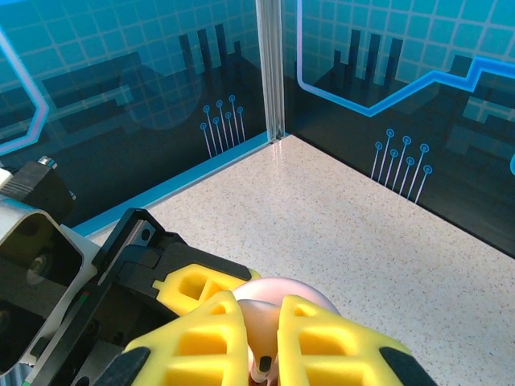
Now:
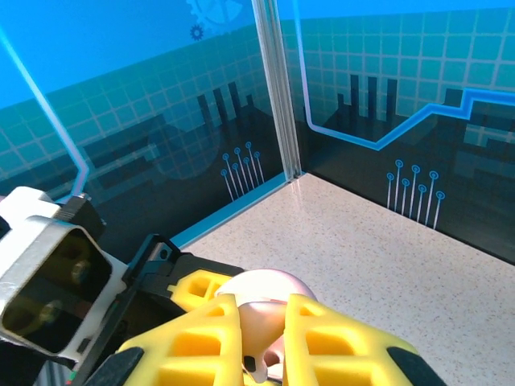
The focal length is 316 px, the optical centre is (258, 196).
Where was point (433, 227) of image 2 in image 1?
[414, 201]
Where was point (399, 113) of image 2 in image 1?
[399, 78]
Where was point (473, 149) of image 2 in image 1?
[471, 125]
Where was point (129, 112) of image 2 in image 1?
[98, 45]
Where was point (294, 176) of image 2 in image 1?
[277, 137]
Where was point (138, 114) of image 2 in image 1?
[109, 49]
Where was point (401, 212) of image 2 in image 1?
[385, 184]
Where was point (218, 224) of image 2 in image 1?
[194, 181]
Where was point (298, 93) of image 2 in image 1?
[290, 46]
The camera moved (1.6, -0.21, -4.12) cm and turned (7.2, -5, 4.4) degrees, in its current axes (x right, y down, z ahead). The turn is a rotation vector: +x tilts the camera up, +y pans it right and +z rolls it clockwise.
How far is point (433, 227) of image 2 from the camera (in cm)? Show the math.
In image 1: (414, 201)
Lens distortion: small
Without the rotation = (414, 201) rotated by (-7.2, 5, -4.4) degrees = (453, 228)
Shift in x = 453 - 433 = 20 px
Pixels from centre = 453 - 258 = 195 px
Depth = (focal length * move right - pixels from centre * move ahead) / shift = (316 * 1.6 - 195 * (-4.12)) / 20 = (505.6 - (-803.4)) / 20 = 1309 / 20 = 65.5 cm
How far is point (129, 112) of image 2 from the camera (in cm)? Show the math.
In image 1: (98, 45)
Lens distortion: small
Without the rotation = (98, 45) rotated by (-7.2, 5, -4.4) degrees = (129, 106)
Shift in y = 106 - 112 = -6 px, too small to triangulate
Depth ≈ 64.8 cm
